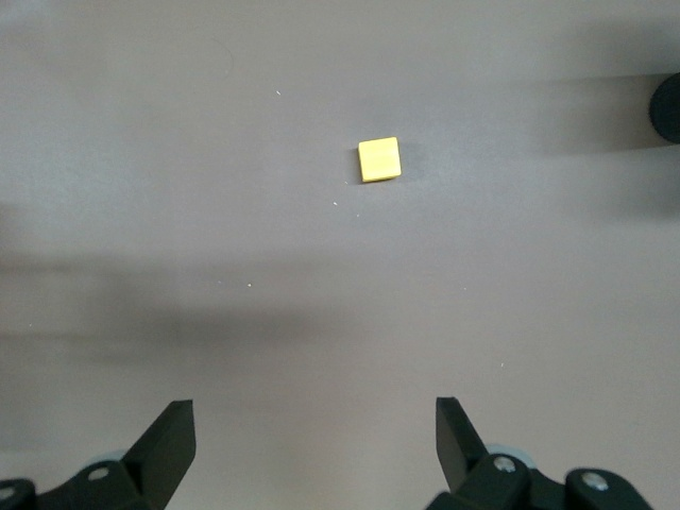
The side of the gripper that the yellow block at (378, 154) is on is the right.
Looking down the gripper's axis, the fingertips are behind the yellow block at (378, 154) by 39 cm.
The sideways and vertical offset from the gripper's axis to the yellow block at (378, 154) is 6 cm right and 15 cm up.
